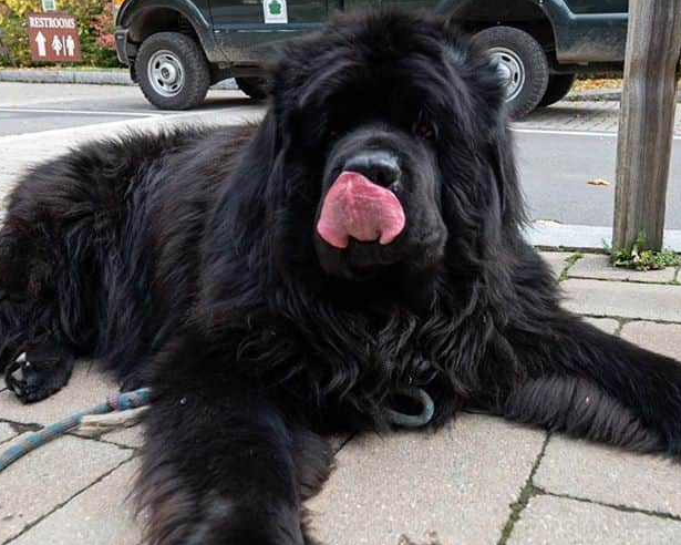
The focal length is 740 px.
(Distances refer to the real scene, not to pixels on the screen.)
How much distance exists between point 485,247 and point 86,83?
14926 mm

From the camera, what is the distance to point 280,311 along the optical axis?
6.36ft

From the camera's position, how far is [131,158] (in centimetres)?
293

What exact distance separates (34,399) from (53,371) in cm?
15

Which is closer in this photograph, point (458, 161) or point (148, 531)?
point (148, 531)

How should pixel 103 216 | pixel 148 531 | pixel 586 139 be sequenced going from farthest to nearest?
pixel 586 139 > pixel 103 216 > pixel 148 531

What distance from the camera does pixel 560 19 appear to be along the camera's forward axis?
7570 mm

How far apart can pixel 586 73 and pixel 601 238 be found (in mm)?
5270

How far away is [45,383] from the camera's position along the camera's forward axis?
229cm

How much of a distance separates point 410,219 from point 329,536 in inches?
28.6

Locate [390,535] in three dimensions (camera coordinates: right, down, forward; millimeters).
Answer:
(103, 544, 1498)

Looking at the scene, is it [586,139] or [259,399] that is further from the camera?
[586,139]

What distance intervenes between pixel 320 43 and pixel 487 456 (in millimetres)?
1159

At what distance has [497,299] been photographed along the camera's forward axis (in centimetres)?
206

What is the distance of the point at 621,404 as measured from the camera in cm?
191

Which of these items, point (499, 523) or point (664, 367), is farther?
point (664, 367)

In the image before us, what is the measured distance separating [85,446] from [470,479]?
0.98 meters

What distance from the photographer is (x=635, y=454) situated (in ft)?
5.97

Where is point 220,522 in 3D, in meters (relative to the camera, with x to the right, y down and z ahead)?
(-0.22, 0.46, 1.32)

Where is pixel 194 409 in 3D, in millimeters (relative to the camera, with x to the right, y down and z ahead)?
(-345, 324, 1729)

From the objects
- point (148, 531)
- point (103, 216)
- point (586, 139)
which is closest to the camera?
point (148, 531)

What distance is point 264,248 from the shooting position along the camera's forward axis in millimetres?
2005

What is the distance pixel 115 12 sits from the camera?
9987 mm
